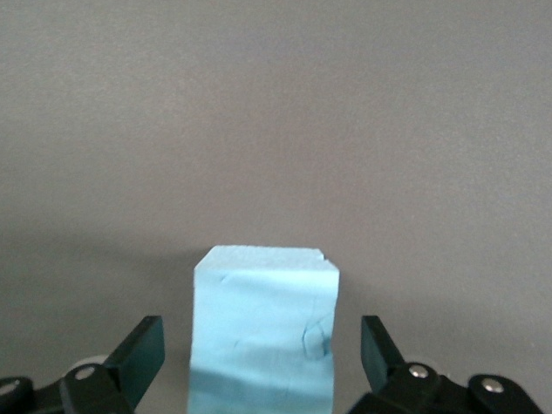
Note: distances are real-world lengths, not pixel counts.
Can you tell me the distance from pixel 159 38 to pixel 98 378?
0.549 feet

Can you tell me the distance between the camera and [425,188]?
0.194 meters

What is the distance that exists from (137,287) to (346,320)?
12.0 cm

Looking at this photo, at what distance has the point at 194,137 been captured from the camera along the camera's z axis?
18.7 centimetres

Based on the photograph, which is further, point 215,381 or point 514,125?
point 514,125

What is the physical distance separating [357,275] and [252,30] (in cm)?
15.0

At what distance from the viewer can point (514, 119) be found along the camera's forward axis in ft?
0.642

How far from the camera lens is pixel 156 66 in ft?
0.609

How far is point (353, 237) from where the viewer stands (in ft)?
0.633

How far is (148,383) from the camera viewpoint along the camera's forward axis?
136mm

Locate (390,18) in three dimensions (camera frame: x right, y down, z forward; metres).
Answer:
(0.065, -0.107, 0.191)

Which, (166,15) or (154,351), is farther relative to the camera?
(166,15)

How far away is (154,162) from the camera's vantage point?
0.613 ft

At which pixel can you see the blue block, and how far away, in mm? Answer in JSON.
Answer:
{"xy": [262, 333], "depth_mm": 133}

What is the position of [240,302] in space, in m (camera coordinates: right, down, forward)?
(-0.014, 0.038, 0.133)

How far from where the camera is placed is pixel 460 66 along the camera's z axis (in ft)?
0.635

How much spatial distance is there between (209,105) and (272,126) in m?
0.037

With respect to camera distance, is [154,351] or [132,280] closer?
[154,351]
